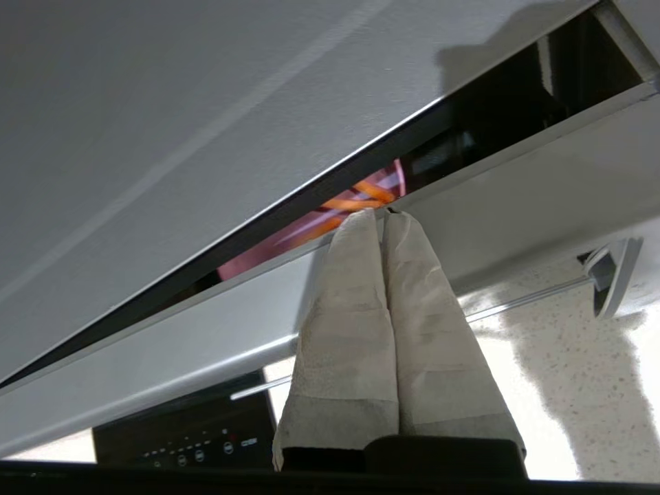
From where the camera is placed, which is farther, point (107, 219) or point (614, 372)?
point (614, 372)

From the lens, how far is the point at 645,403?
0.313 m

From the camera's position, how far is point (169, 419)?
0.523 meters

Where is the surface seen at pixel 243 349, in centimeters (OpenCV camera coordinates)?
(-2.9, 3.4, 14.7)

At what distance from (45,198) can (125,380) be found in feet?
0.326

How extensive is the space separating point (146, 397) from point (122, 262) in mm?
53

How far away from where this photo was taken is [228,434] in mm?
485

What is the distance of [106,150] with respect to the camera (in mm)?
191

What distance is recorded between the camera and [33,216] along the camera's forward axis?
0.692 feet

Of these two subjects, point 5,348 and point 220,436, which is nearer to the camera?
point 5,348

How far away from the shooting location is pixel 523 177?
0.111 metres

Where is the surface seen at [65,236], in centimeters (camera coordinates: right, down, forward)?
(-11.7, -0.5, 19.5)

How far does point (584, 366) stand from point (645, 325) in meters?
0.053

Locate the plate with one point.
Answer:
[307,229]

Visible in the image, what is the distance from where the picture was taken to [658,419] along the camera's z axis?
308mm

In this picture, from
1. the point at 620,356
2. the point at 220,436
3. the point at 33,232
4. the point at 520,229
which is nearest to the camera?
the point at 520,229

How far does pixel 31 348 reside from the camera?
0.654ft

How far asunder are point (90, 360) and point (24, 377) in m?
0.048
